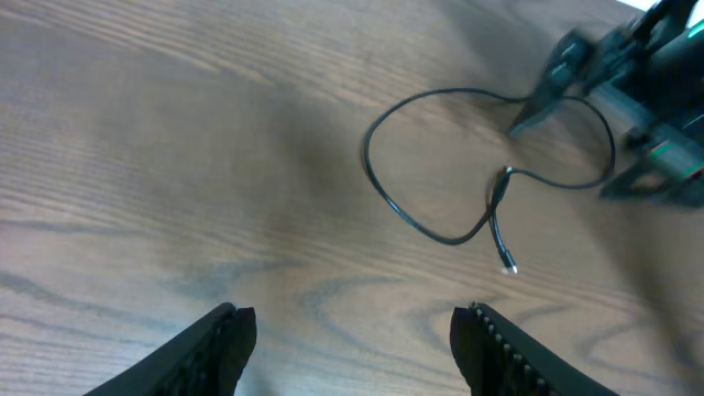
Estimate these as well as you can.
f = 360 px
distant one of pixel 199,105, pixel 600,233 - pixel 600,233
pixel 292,45 depth - 0.410 meters
pixel 493,172 → pixel 199,105 length - 0.336 meters
pixel 289,121 range from camera - 0.380 meters
farther from viewpoint pixel 639,298 vs pixel 550,44 - pixel 550,44
estimated depth of pixel 493,172 - 0.428 meters
distance pixel 292,45 to pixel 289,121 - 0.099 meters
